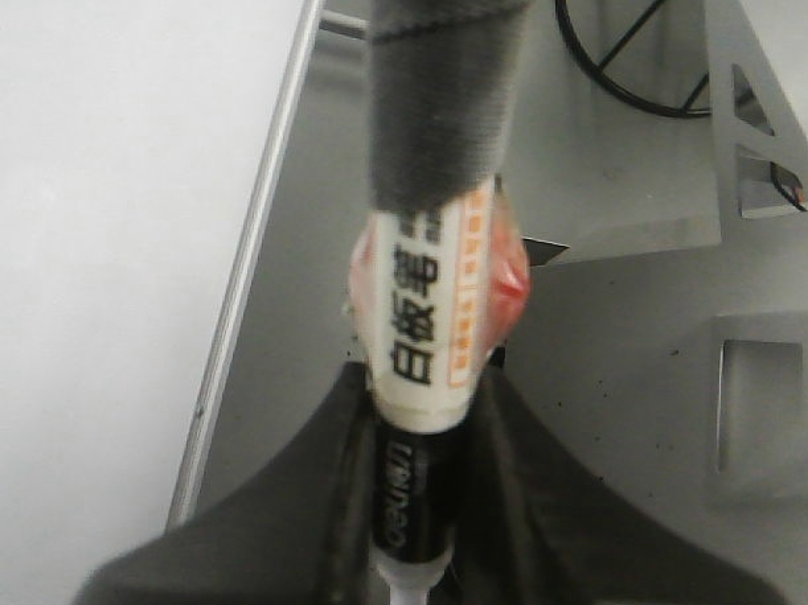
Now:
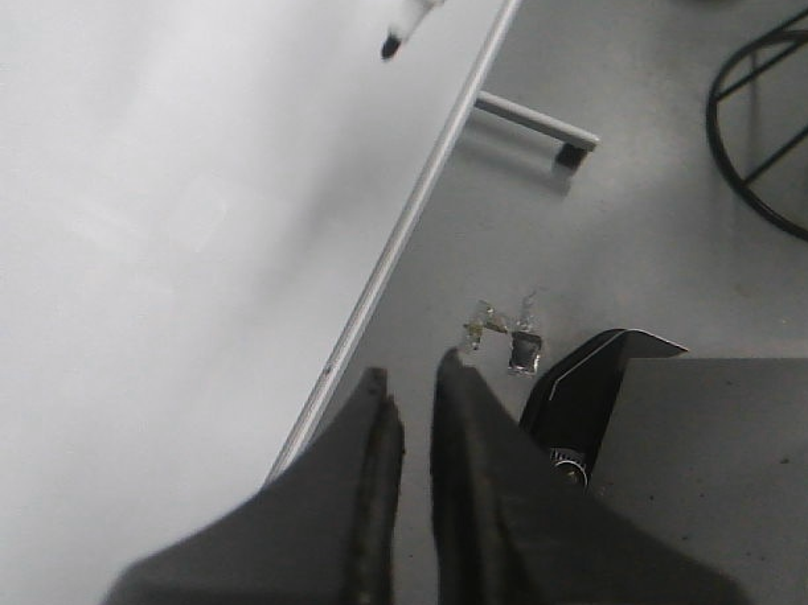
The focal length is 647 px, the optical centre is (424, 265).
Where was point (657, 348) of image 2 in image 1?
[541, 251]
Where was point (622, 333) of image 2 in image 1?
hidden
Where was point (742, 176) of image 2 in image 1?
[596, 62]
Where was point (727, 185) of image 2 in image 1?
[583, 73]
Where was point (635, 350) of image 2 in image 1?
hidden
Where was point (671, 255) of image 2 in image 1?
[541, 153]
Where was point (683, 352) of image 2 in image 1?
[564, 249]
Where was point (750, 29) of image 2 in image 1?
out of view
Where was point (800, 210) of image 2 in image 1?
[652, 87]
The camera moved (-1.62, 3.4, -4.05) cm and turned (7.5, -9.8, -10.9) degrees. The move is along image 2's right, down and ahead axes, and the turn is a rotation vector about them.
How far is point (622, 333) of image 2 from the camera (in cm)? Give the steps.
Same point in image 1: hidden, so can't triangulate
Depth ≈ 116.5 cm
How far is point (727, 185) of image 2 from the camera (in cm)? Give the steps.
Same point in image 1: (583, 73)
Lens distortion: small
Corrected for the turn = (583, 73) rotated by (-7.5, 9.8, 10.9) degrees = (727, 198)
Parallax in y = 198 - 185 = 13 px
Pixels from centre = 198 - 265 = -67 px
Depth = (focal length · move down - pixels from centre · move ahead) / parallax = (647 · 3.4 - (-67) · (-4.05)) / 13 = (2199.8 - 271.35) / 13 = 1928.45 / 13 = 148.3 cm
